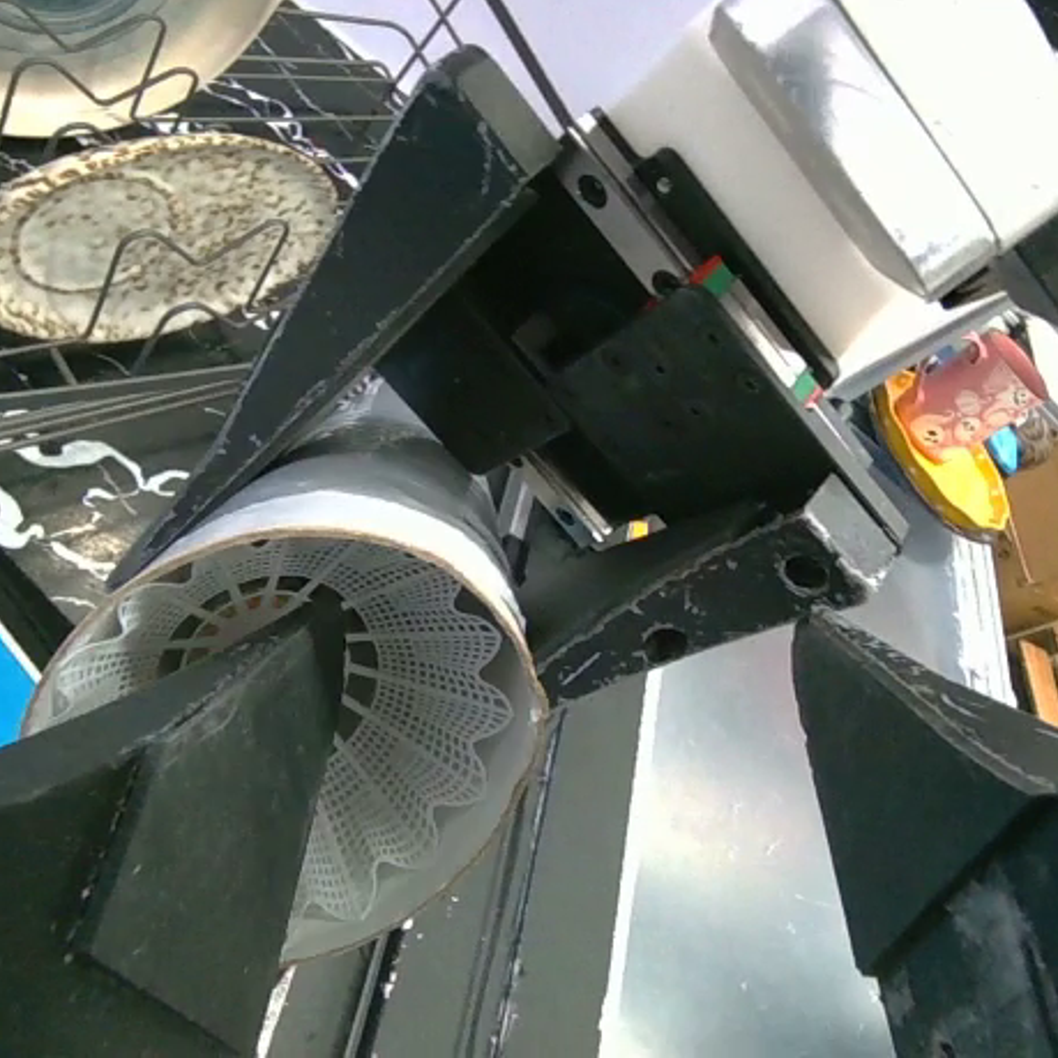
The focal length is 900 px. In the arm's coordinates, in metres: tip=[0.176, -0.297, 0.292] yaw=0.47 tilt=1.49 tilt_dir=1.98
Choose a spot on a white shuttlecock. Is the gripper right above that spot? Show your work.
White shuttlecock: at (432, 685)
Where the gripper would land: (107, 893)
Offset right in the image ≈ -0.019 m (measured in the arm's xy plane; from this camera angle, the point appears right of the landing spot)
Offset up in the image ≈ -0.013 m (measured in the arm's xy plane; from this camera angle, the point appears above the landing spot)
Image right, in the arm's axes = (cos(yaw), sin(yaw)) = (cos(0.47), sin(0.47)) = (0.892, 0.453)
Image up, in the arm's axes = (-sin(yaw), cos(yaw)) = (-0.453, 0.892)
Move = offset right * image right + offset up * image up = -0.019 * (0.892, 0.453) + (-0.013) * (-0.453, 0.892) = (-0.011, -0.020) m
Target = tip + move = (0.176, -0.297) + (-0.011, -0.020) = (0.165, -0.317) m
Length of the move = sqrt((-0.011)^2 + (-0.020)^2) = 0.023 m
Lined up (within 0.02 m)? 0.023 >= 0.02, so no
